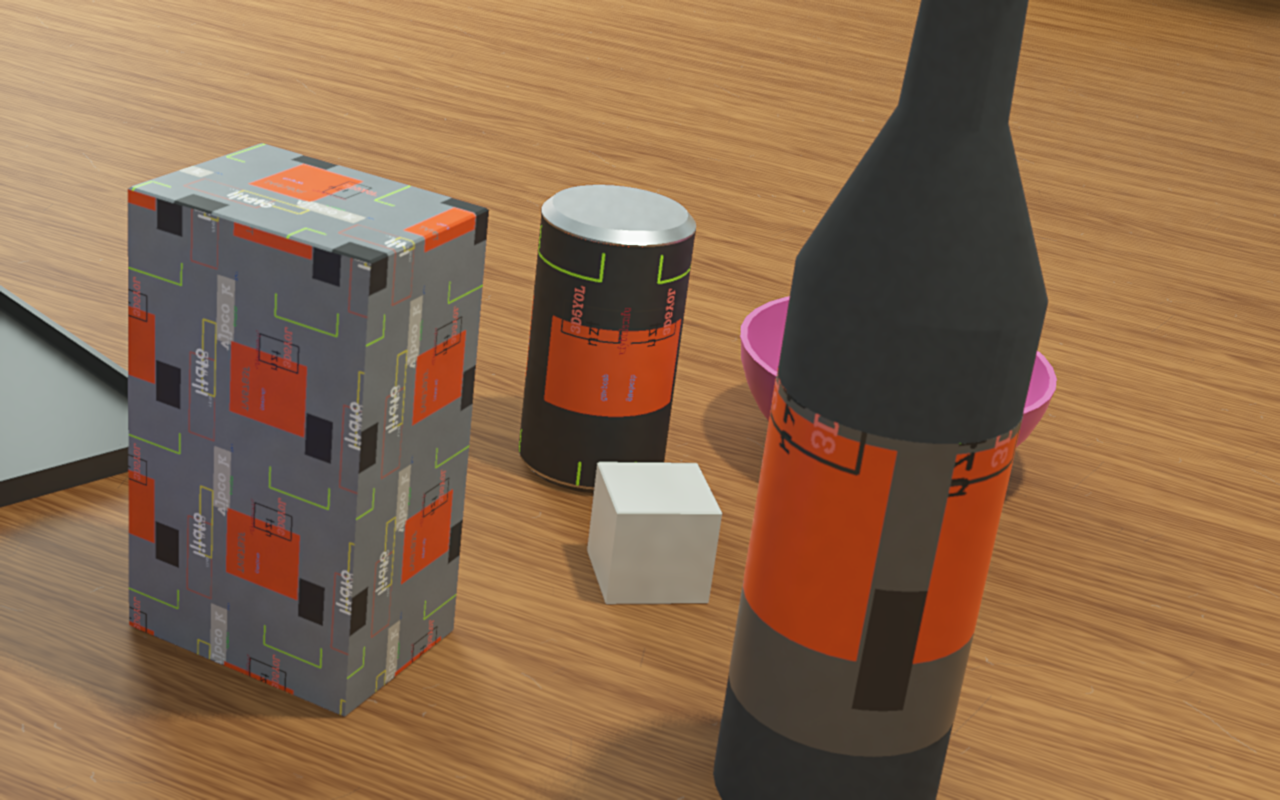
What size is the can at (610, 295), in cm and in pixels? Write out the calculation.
Real size ≈ 13.2 cm
Edge pixels: (591, 492), (621, 187)
Apparent size = √((621 − 591)² + (492 − 187)²) = 306 px
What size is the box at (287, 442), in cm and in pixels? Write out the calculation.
Real size ≈ 18.3 cm
Edge pixels: (267, 683), (312, 158)
Apparent size = √((312 − 267)² + (683 − 158)²) = 527 px
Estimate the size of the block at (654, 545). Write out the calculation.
Real size ≈ 5.6 cm
Edge pixels: (654, 463), (654, 603)
Apparent size = 603 − 463 = 140 px
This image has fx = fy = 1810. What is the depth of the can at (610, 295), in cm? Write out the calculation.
Depth = focal length × real size ÷ apparent size = 1810 × 13.2 ÷ 306 = 78.1 cm
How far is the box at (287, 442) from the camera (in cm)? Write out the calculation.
Depth = focal length × real size ÷ apparent size = 1810 × 18.3 ÷ 527 = 62.9 cm
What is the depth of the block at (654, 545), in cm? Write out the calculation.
Depth = focal length × real size ÷ apparent size = 1810 × 5.6 ÷ 140 = 72.4 cm
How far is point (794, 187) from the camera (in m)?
1.228
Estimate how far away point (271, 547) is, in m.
0.612
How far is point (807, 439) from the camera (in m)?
0.537
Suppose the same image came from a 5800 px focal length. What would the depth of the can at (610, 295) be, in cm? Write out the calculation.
Depth = focal length × real size ÷ apparent size = 5800 × 13.2 ÷ 306 = 250.2 cm
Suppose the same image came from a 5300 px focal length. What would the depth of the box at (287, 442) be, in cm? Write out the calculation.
Depth = focal length × real size ÷ apparent size = 5300 × 18.3 ÷ 527 = 184.0 cm
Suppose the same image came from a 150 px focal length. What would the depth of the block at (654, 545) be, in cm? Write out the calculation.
Depth = focal length × real size ÷ apparent size = 150 × 5.6 ÷ 140 = 6.0 cm
